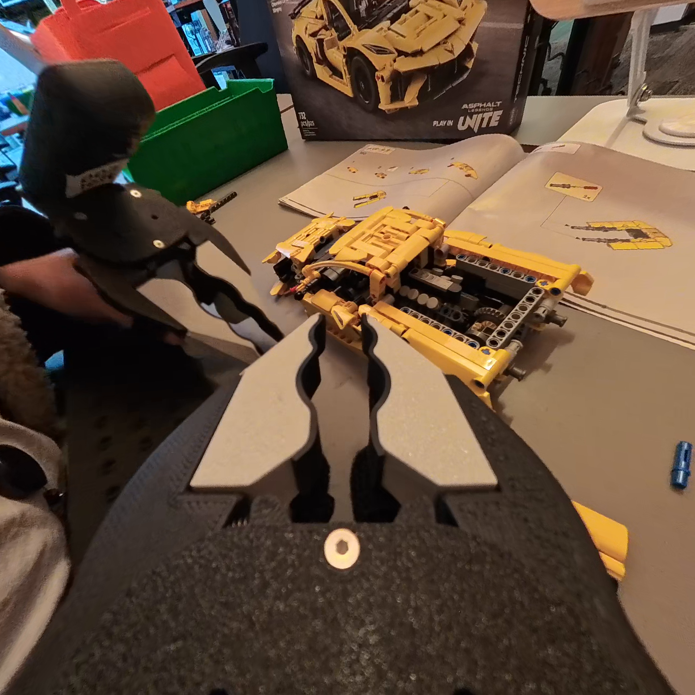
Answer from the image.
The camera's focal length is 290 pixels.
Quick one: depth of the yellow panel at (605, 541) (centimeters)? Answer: Approximately 13.0 centimeters.
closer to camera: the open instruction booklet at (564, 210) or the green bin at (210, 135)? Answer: The open instruction booklet.
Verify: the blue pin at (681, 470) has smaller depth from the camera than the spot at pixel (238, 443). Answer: Nope.
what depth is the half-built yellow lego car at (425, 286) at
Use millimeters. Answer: Approximately 206 millimeters.
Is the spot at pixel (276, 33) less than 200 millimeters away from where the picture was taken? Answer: Nope.
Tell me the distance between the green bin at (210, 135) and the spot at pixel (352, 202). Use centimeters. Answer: Approximately 30.4 centimeters.
